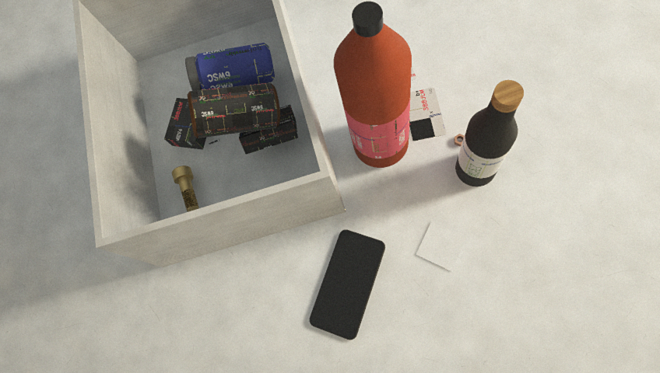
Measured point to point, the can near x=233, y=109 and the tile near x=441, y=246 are 353 mm apart.
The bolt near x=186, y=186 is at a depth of 733 mm.
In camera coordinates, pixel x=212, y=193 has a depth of 750 mm.
